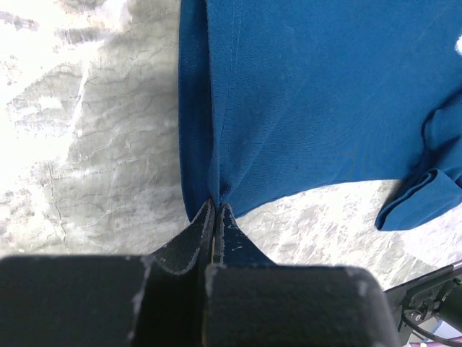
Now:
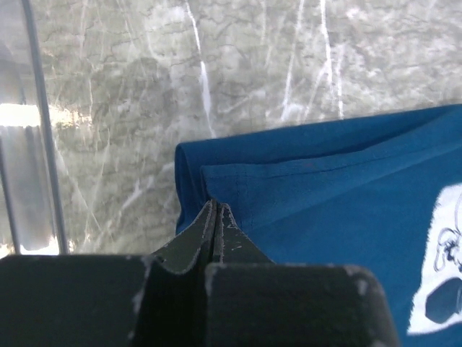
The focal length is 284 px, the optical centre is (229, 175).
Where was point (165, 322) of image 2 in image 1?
on the gripper
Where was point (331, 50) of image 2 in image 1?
out of view
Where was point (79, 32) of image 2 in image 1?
out of view
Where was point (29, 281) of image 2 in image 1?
on the gripper
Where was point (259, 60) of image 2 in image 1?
out of view
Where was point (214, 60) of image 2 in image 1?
out of view
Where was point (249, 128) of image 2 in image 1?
out of view
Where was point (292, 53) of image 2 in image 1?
out of view
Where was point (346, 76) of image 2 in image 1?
out of view
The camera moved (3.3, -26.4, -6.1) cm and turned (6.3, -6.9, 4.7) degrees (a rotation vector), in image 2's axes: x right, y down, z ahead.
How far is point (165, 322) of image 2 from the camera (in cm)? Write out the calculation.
Match in image 1: it moves with the camera, so can't triangulate
Depth by eye ~ 4.9 cm
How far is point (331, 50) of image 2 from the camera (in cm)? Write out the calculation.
Match in image 1: out of view, so can't triangulate
Depth by eye ~ 20.9 cm
